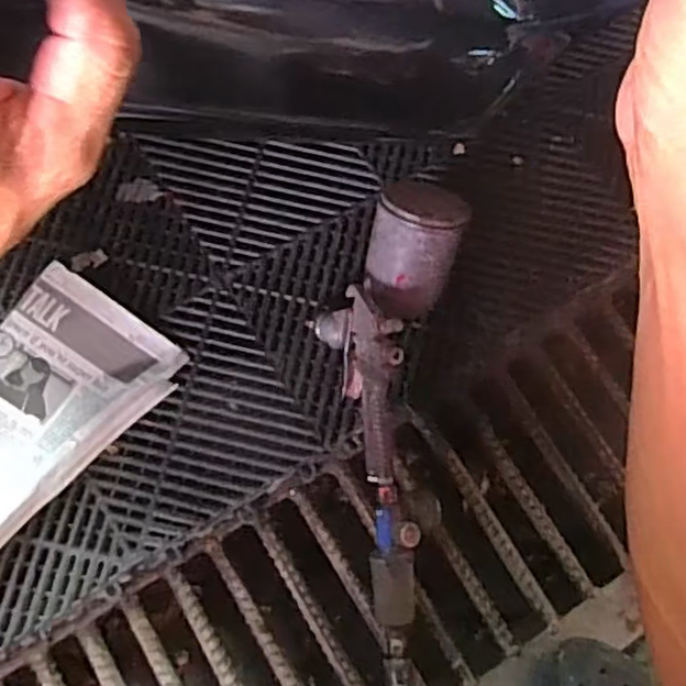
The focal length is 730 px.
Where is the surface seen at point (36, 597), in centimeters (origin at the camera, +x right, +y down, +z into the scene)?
(-27.3, 22.7, 65.3)

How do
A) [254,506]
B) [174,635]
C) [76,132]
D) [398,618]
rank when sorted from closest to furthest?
[76,132], [398,618], [254,506], [174,635]

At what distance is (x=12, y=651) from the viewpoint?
0.646 m

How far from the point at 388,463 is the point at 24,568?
341mm

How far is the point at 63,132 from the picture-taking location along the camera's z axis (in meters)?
0.208

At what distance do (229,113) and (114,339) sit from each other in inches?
10.81

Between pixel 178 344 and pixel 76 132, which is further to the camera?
pixel 178 344

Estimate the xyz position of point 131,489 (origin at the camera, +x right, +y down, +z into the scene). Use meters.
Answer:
(-0.195, 0.136, 0.676)

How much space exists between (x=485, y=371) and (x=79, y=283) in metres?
0.410

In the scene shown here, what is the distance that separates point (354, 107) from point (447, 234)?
0.769ft

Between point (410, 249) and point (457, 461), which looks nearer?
point (410, 249)

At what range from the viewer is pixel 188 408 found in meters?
0.699

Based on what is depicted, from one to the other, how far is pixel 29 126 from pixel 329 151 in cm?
60.5

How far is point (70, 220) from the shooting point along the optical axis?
0.753 metres

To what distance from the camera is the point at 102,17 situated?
0.199 m

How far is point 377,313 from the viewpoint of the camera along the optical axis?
2.033ft

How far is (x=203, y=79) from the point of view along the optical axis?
780 mm

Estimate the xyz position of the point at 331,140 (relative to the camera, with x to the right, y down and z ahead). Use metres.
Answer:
(-0.012, -0.218, 0.787)

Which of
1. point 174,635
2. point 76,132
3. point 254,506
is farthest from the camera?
point 174,635

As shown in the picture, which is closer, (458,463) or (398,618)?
(398,618)

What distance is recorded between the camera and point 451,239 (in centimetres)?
63.3

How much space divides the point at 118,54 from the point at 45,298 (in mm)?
548

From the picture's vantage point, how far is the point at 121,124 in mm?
770
